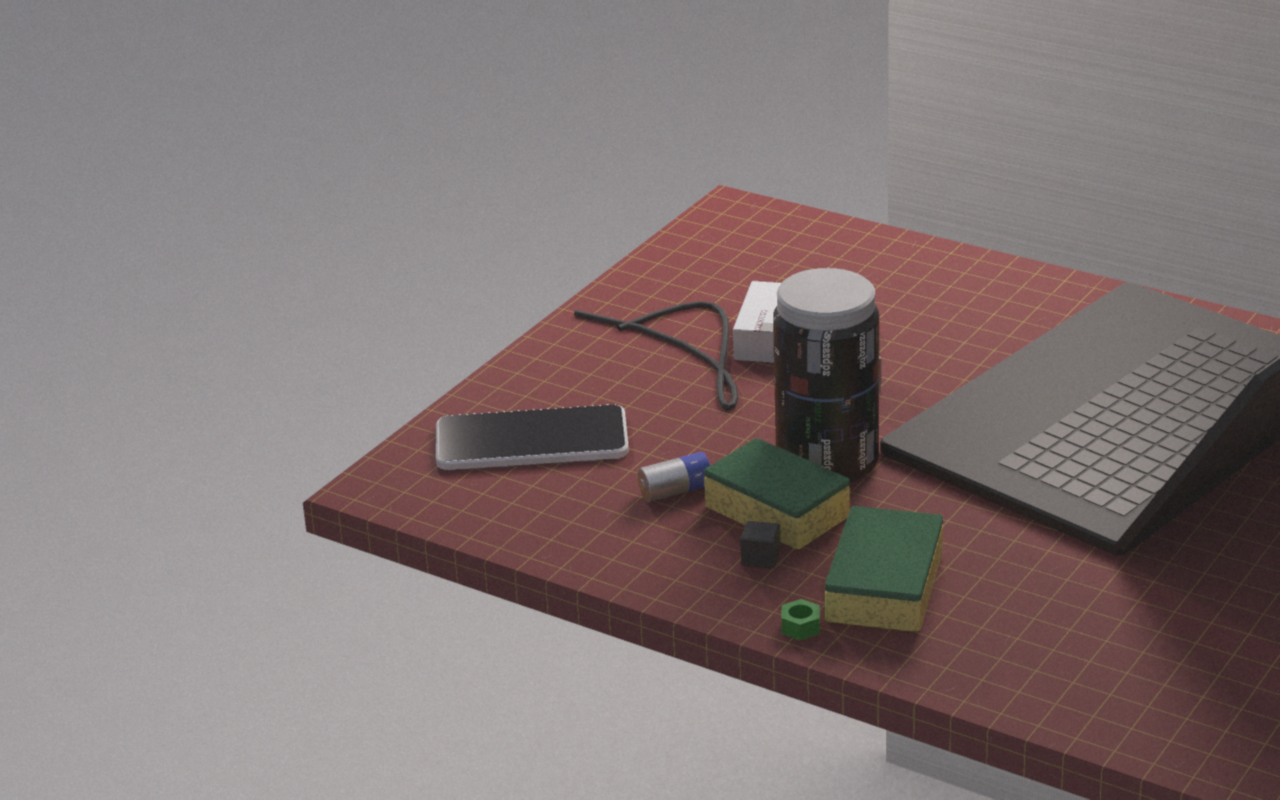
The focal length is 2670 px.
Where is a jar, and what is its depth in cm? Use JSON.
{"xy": [827, 370], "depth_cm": 191.6}
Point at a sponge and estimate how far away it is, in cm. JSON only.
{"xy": [777, 491], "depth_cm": 190.9}
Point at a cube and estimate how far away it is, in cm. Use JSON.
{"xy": [760, 544], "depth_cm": 187.5}
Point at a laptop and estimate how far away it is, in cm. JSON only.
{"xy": [1107, 418], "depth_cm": 201.3}
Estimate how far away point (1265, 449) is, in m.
1.986
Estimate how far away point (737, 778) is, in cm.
311.6
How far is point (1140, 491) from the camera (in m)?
1.925
